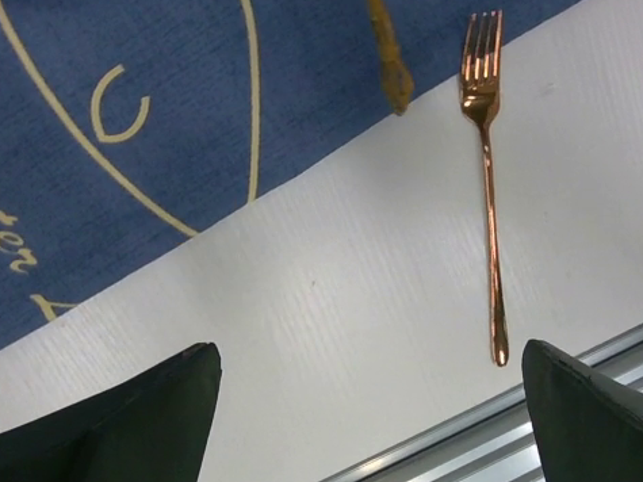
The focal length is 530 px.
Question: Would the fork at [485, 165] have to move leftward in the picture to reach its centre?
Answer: yes

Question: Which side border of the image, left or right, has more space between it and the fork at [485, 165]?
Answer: left

